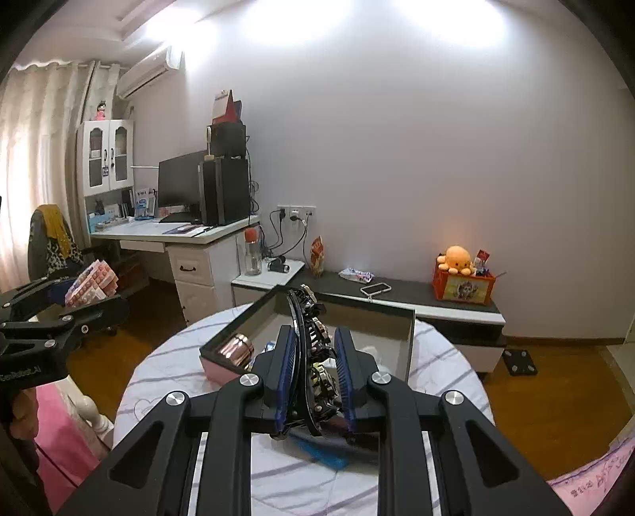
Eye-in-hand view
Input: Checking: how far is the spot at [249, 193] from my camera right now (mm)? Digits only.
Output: 1407
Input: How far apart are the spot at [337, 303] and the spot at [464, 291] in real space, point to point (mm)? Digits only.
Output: 978
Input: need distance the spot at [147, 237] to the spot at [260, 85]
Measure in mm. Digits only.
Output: 1152
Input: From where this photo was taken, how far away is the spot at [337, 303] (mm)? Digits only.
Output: 459
